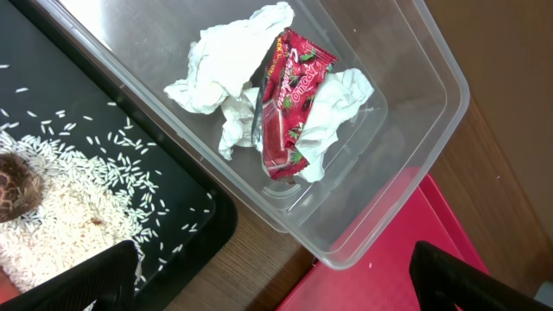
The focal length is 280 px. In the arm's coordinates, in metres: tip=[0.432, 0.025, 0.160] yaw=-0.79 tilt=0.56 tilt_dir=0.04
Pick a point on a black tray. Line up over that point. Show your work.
Black tray: at (43, 70)
Going straight down, the gripper lands at: (200, 184)
Gap right in the image ≈ -0.111 m
Gap up in the image ≈ 0.089 m
Image right, in the arm's axes = (cos(yaw), sin(yaw)) = (cos(-0.79), sin(-0.79)) = (0.704, -0.710)
Image up, in the arm's axes = (-sin(yaw), cos(yaw)) = (0.710, 0.704)
Move = gap right × image right + gap up × image up = -0.111 × (0.704, -0.710) + 0.089 × (0.710, 0.704) = (-0.015, 0.141) m
Target = tip + move = (0.432, 0.025) + (-0.015, 0.141) = (0.417, 0.166) m
Length of the move = √((-0.015)² + 0.141²) = 0.142 m
Lined up before moving (within 0.02 m)? 0.142 ≥ 0.02, so no
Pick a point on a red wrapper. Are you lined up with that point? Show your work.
Red wrapper: at (302, 63)
Going straight down, the gripper lands at: (200, 184)
Gap right in the image ≈ 0.080 m
Gap up in the image ≈ 0.106 m
Image right, in the arm's axes = (cos(yaw), sin(yaw)) = (cos(-0.79), sin(-0.79)) = (0.704, -0.710)
Image up, in the arm's axes = (-sin(yaw), cos(yaw)) = (0.710, 0.704)
Move = gap right × image right + gap up × image up = 0.080 × (0.704, -0.710) + 0.106 × (0.710, 0.704) = (0.132, 0.018) m
Target = tip + move = (0.432, 0.025) + (0.132, 0.018) = (0.564, 0.043) m
Length of the move = √(0.132² + 0.018²) = 0.133 m
Lined up (within 0.02 m)? 0.133 ≥ 0.02, so no
